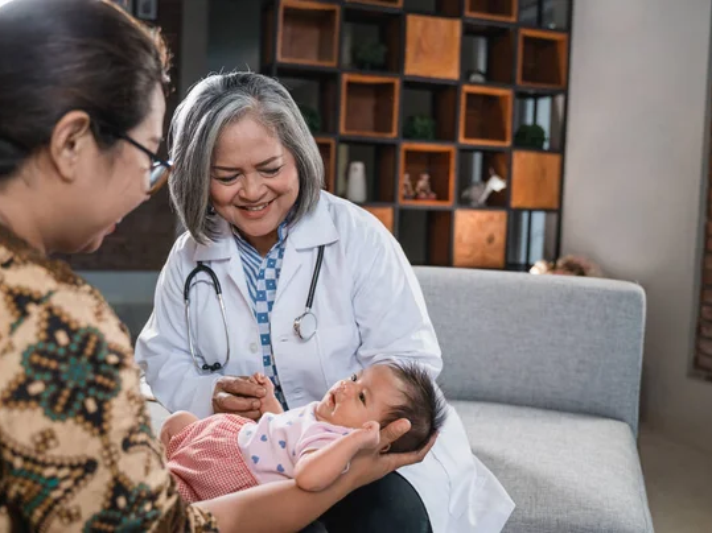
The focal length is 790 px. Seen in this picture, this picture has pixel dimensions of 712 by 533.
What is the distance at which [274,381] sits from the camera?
69.2 inches

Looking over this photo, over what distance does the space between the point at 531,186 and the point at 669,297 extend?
1190 millimetres

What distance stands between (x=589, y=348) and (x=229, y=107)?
4.07ft

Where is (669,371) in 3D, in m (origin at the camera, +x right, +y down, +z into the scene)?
(1.54, 0.52, 3.92)

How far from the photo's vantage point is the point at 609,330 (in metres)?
2.22

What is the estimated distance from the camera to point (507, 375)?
2328mm

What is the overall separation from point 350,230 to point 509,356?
2.59 feet

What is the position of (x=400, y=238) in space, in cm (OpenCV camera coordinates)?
(30, -19, 526)

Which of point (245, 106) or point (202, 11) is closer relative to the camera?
point (245, 106)

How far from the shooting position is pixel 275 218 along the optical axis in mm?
1716

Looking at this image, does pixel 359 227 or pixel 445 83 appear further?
pixel 445 83

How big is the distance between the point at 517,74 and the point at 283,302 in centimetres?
341

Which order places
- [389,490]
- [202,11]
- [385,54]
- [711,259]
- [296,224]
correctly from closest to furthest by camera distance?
[389,490]
[296,224]
[711,259]
[385,54]
[202,11]

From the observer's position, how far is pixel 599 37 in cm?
454

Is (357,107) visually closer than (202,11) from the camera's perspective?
Yes

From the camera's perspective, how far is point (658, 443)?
12.3ft

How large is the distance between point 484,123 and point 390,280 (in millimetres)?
3375

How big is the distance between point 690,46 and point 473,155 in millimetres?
1677

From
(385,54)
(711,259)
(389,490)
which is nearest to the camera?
(389,490)

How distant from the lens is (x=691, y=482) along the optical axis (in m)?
3.22

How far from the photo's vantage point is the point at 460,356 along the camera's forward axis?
2.34 metres

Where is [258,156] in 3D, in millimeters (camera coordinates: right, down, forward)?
(-203, -229, 1639)

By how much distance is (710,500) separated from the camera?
9.89 feet
